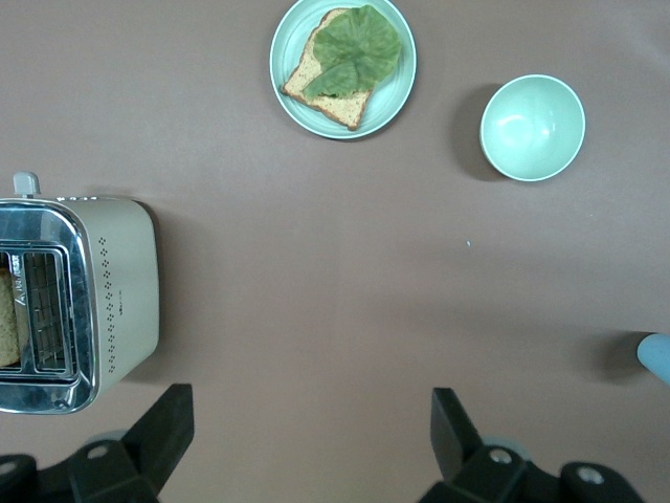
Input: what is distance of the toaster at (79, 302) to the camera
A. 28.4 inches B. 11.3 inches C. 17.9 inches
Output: C
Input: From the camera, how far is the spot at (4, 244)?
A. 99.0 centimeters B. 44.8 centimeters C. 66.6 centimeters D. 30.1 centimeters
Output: B
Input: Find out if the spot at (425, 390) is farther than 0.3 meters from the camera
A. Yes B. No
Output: A
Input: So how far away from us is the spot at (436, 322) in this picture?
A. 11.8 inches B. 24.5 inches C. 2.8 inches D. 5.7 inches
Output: B
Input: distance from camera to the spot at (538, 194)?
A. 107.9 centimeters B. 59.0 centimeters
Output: B
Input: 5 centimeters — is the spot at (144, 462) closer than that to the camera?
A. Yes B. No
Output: B
